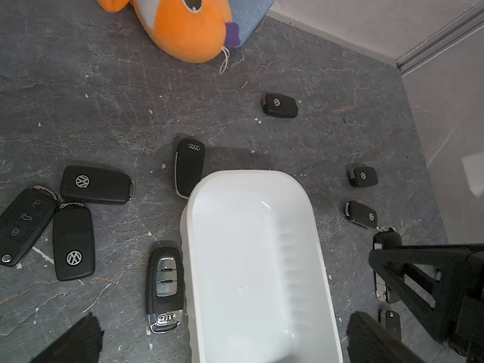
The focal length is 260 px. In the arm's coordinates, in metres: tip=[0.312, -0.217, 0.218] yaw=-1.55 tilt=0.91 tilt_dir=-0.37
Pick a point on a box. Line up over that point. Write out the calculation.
Box: at (254, 264)
Where the gripper would land: (137, 303)
Gap right in the picture ≈ 0.142 m
Gap up in the picture ≈ 0.040 m
Picture right, in the arm's axes = (cos(yaw), sin(yaw)) = (cos(-1.55), sin(-1.55)) = (0.021, -1.000)
Picture up, in the arm's axes = (-sin(yaw), cos(yaw)) = (1.000, 0.021)
Move = gap right · picture right + gap up · picture up = 0.142 · (0.021, -1.000) + 0.040 · (1.000, 0.021) = (0.043, -0.141) m
New position = tip + move = (0.312, -0.217) + (0.043, -0.141) = (0.355, -0.358) m
Length of the move = √(0.043² + (-0.141)²) = 0.147 m
Already lined up (within 0.02 m)? 0.147 ≥ 0.02, so no
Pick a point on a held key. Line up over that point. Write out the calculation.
Held key: at (385, 240)
Where the gripper would land: (137, 303)
Gap right in the picture ≈ 0.208 m
Gap up in the picture ≈ 0.056 m
Picture right, in the arm's axes = (cos(yaw), sin(yaw)) = (cos(-1.55), sin(-1.55)) = (0.021, -1.000)
Picture up, in the arm's axes = (-sin(yaw), cos(yaw)) = (1.000, 0.021)
Move = gap right · picture right + gap up · picture up = 0.208 · (0.021, -1.000) + 0.056 · (1.000, 0.021) = (0.060, -0.207) m
New position = tip + move = (0.312, -0.217) + (0.060, -0.207) = (0.372, -0.424) m
Length of the move = √(0.060² + (-0.207)²) = 0.216 m
Already lined up (within 0.02 m)? 0.216 ≥ 0.02, so no
